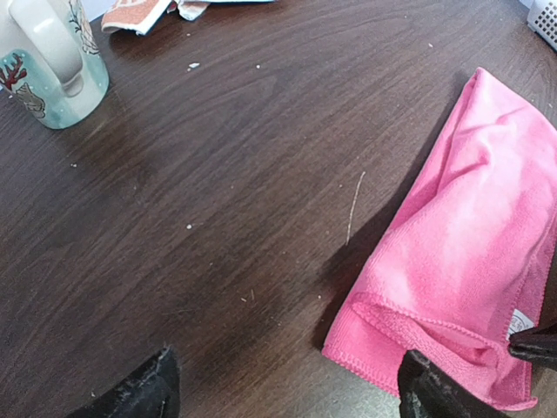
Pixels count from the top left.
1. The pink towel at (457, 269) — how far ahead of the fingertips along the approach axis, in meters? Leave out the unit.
0.072
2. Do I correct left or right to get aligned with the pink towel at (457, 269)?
right
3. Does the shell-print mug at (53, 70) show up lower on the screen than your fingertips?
no
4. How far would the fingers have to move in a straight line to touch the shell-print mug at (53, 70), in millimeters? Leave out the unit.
180
